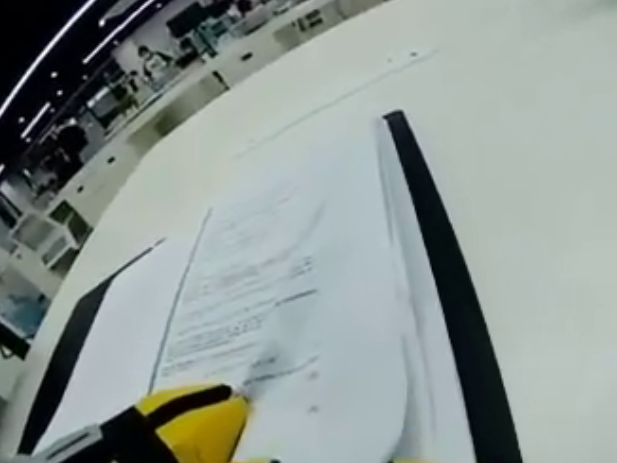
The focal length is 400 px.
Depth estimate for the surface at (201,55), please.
5.192 m.
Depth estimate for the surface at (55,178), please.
4.174 m.
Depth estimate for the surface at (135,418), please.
0.163 m.
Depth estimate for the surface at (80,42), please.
4.707 m.
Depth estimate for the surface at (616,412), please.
0.092 m.
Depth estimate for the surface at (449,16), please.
0.514 m.
